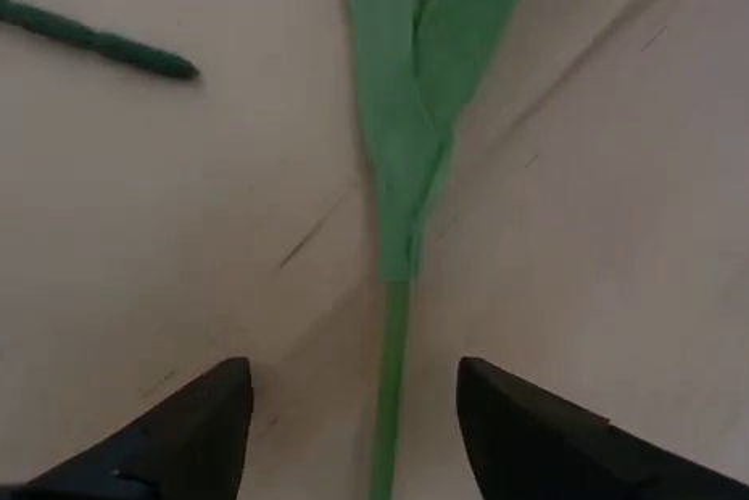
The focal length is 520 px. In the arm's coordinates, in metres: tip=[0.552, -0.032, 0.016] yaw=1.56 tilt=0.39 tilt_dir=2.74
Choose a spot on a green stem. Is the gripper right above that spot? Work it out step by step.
Green stem: pixel (390, 387)
Where the gripper would land: (355, 384)
Gap right in the picture ≈ 0.008 m
Gap up in the picture ≈ -0.001 m
Picture right, in the arm's axes = (cos(yaw), sin(yaw)) = (cos(1.56), sin(1.56)) = (0.011, 1.000)
Picture up, in the arm's axes = (-sin(yaw), cos(yaw)) = (-1.000, 0.011)
Move = gap right × picture right + gap up × picture up = 0.008 × (0.011, 1.000) + (-0.001) × (-1.000, 0.011) = (0.001, 0.008) m
New position = tip + move = (0.552, -0.032) + (0.001, 0.008) = (0.553, -0.024) m
Distance to move = √(0.001² + 0.008²) = 0.008 m
Lined up (within 0.02 m)? 0.008 < 0.02, so yes
